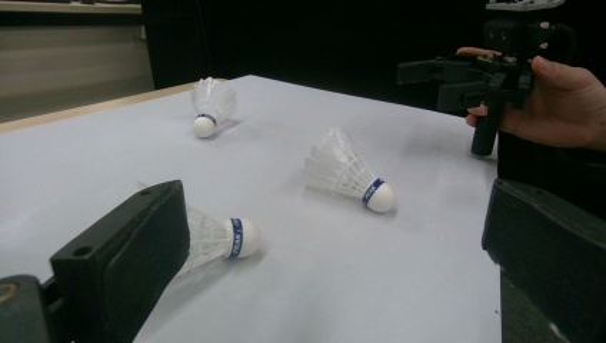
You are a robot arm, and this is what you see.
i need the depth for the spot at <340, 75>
91.1 centimetres.
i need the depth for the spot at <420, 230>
25.0 centimetres.
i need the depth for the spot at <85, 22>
120.3 centimetres.
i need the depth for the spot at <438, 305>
18.6 centimetres.
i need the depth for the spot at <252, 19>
110.0 centimetres.
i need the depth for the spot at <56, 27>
113.0 centimetres.
